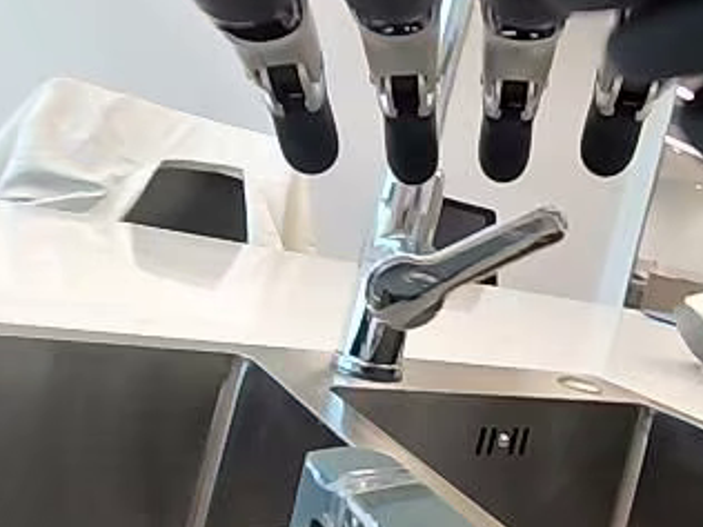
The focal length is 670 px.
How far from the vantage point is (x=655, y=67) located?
6.6 centimetres

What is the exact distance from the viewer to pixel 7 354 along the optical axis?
0.33 m

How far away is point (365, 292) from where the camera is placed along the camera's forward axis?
0.41m

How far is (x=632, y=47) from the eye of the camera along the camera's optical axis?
6.6cm

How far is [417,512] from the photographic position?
16.8 cm

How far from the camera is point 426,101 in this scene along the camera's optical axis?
0.596 ft

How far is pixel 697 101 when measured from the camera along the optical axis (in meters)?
0.07

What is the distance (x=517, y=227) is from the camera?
39.6 cm

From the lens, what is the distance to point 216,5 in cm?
10.5

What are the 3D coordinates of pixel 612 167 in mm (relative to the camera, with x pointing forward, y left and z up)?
(227, -93, 33)

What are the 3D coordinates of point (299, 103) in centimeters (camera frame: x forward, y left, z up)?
(16.2, 1.2, 3.8)
